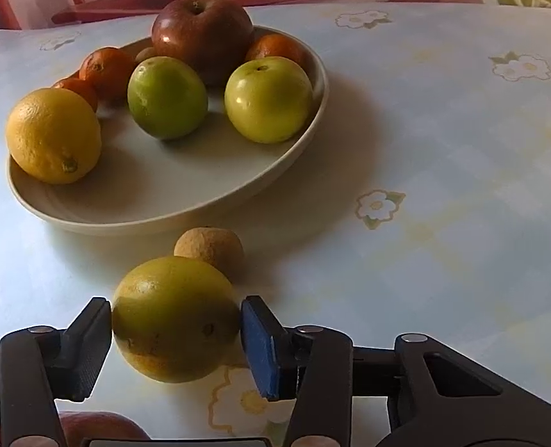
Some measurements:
1. How far from the camera would you say the surface at (259, 181) is? Tell me briefly.
Its depth is about 0.214 m.
2. Hey, which is nearer the camera, the surface at (487, 110) or the surface at (93, 267)? Tell me briefly.
The surface at (93, 267) is closer to the camera.
3. which of the surface at (182, 127) and the surface at (444, 201) does the camera see from farther away
Tell me briefly.
The surface at (182, 127) is further away.
4. How far off is the surface at (181, 387) from whoever took this picture? Tell me briefly.
Estimated at 0.176 m.
